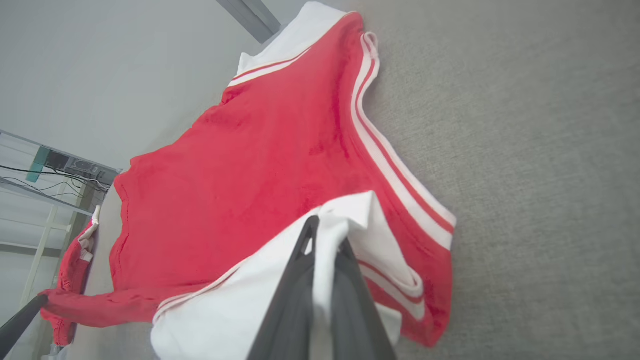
distance between the spot at pixel 241,242 and the spot at pixel 77,174 (mm)	2011
front-most of the spot at pixel 467,167, the spot at pixel 57,53	spot at pixel 467,167
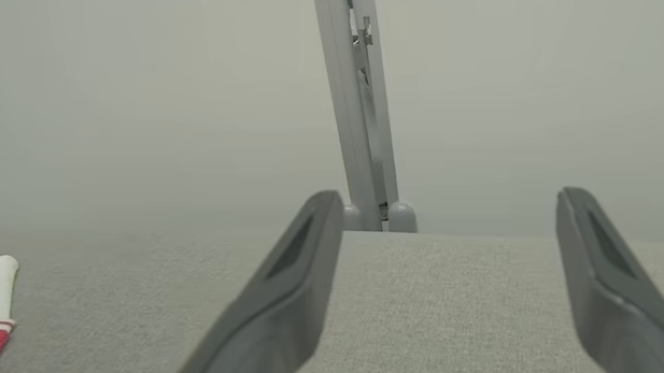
distance between the spot at pixel 177,220 and the spot at pixel 260,133 (mm)	236
front-most of the spot at pixel 312,62, the spot at pixel 22,87	spot at pixel 312,62
